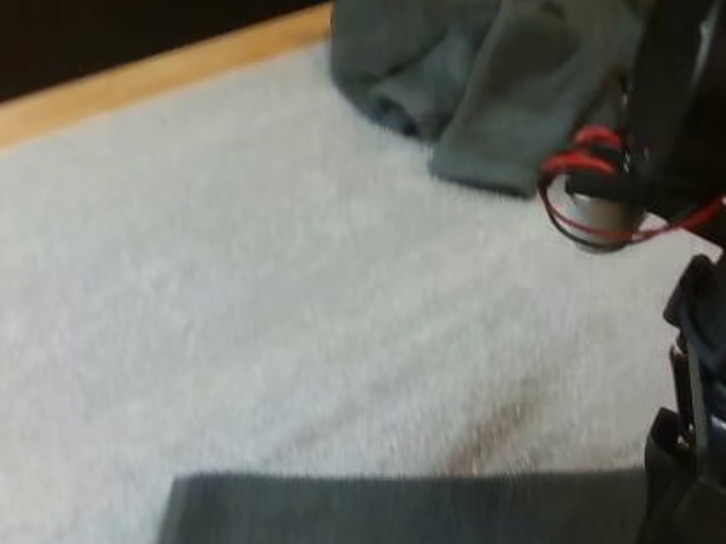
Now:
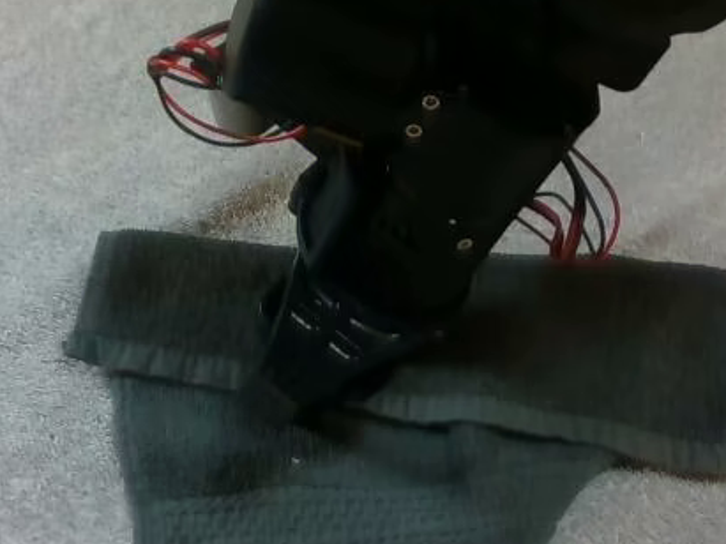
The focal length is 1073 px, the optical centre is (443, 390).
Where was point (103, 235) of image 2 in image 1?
[176, 479]
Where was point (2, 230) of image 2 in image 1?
[80, 479]
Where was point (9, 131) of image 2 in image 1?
[86, 386]
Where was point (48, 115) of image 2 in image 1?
[121, 369]
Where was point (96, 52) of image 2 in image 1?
[164, 308]
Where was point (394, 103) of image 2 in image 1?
moved
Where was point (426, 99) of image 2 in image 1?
moved
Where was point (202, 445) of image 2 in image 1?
out of view
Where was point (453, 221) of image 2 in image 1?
moved
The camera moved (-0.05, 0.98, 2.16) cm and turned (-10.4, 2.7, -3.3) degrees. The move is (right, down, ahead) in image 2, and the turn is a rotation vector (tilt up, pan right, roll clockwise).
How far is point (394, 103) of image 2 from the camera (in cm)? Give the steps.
Match in image 1: it moved, so can't triangulate
Depth: about 29.2 cm
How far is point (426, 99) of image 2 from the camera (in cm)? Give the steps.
Match in image 1: it moved, so can't triangulate
Depth: about 29.3 cm
